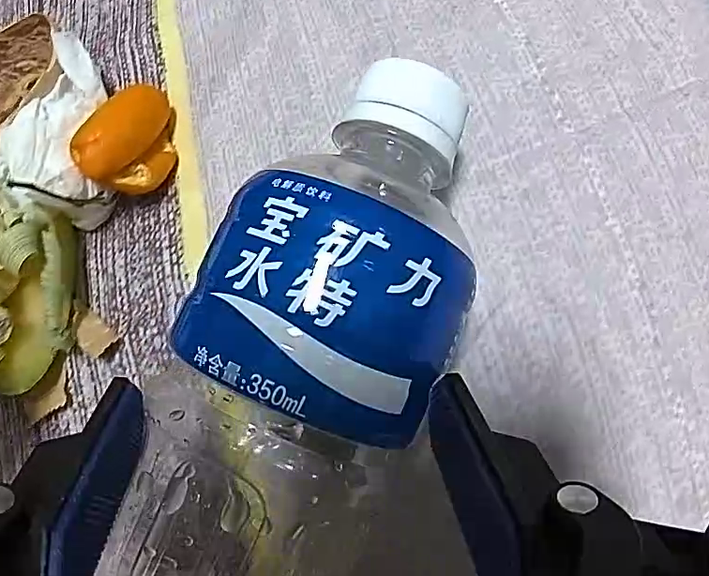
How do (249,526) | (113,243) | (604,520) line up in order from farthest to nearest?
(113,243), (249,526), (604,520)

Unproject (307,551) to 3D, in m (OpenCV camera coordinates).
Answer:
(-0.008, 0.050, 0.101)

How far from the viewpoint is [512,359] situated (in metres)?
0.154

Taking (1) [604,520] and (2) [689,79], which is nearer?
(1) [604,520]

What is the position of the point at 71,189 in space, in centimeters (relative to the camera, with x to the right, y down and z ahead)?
(-10.0, -3.4, 18.5)

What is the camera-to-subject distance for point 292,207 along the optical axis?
0.112m

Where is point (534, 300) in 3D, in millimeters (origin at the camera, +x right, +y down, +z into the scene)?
(50, 4, 156)

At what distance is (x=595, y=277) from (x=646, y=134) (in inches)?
1.88

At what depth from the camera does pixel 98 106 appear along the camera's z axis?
19.7 cm

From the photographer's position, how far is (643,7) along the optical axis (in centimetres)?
16.4

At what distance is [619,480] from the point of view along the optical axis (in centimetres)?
13.7

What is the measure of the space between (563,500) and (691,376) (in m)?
0.086

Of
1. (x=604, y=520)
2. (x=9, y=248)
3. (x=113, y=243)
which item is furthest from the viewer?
(x=113, y=243)

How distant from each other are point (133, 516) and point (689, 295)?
0.486 ft

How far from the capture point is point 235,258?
0.373 ft

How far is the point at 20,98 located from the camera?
9.64 inches

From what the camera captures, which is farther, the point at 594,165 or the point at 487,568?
the point at 594,165

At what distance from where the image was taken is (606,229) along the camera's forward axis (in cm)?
15.4

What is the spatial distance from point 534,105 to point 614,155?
0.030 meters

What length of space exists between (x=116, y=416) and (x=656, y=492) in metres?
0.133

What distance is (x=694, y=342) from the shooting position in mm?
139

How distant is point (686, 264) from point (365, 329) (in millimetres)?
100

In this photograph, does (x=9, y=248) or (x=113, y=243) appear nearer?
(x=9, y=248)
